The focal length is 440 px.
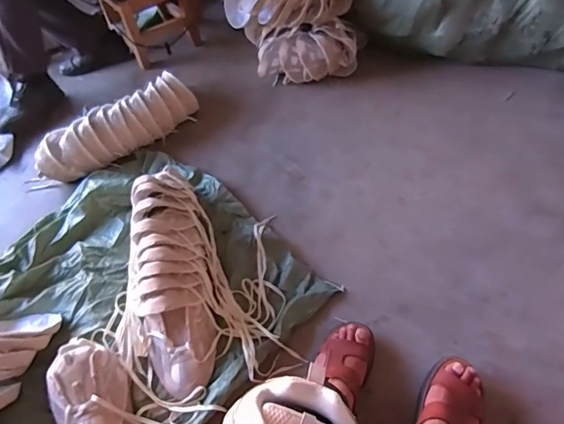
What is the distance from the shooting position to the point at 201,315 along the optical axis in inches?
37.93

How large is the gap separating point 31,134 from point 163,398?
1120mm

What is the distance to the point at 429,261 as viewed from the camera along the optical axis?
1.071 m

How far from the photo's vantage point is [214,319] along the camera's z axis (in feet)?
3.181

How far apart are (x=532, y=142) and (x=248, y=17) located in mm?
957

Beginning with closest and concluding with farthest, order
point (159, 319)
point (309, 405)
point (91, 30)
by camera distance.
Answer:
point (309, 405)
point (159, 319)
point (91, 30)

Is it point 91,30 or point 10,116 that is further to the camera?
point 91,30

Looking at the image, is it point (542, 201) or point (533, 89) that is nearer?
point (542, 201)

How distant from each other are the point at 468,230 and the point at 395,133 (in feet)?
1.177

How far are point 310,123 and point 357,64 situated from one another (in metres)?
0.318

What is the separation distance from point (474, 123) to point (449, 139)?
124 mm

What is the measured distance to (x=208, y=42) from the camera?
1715 millimetres

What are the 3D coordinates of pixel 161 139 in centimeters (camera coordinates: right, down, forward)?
(-39.2, -23.3, 138.4)

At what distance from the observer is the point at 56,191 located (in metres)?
1.272

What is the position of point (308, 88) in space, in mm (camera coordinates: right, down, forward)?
(90, -438, 1539)

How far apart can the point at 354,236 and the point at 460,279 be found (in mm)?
264

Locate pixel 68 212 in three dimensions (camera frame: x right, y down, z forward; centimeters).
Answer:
(-58.1, 0.1, 115.1)

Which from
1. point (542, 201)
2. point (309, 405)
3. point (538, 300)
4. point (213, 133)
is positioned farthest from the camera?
point (213, 133)

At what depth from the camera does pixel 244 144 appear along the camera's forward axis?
1.374 metres

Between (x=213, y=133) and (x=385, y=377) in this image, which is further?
(x=213, y=133)

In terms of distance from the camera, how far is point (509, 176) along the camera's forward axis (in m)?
1.221

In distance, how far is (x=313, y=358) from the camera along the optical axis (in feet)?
3.095

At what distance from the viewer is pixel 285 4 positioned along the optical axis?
4.306 feet
